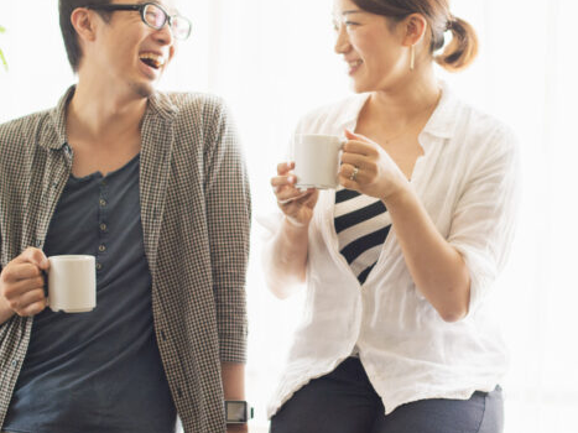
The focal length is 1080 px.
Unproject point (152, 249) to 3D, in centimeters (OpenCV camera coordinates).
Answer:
(-23, 6, 187)

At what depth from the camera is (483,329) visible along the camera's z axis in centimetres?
193

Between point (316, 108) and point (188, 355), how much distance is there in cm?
55

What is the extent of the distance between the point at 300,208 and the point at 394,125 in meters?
0.27

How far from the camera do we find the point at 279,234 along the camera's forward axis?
1.94 m

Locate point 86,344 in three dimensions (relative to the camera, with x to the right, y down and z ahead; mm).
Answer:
(-345, 219, 1861)

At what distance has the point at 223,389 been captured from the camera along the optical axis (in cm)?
187

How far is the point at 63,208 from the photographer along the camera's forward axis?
6.34ft

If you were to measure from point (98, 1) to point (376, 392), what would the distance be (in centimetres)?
84

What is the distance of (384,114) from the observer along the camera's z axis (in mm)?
2018

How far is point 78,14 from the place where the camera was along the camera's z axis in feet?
6.54

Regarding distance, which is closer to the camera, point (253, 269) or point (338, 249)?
point (338, 249)

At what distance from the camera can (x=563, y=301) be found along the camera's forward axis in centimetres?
225

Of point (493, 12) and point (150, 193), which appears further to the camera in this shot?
point (493, 12)

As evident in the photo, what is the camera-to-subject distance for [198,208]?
1.90 meters

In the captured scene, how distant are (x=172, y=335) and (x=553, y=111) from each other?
943 millimetres

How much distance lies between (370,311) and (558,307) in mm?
569

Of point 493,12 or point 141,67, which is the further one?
point 493,12

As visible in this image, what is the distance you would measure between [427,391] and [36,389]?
660mm

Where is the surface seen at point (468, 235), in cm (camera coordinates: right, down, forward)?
(31, 3, 183)

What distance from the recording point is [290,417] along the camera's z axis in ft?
6.02
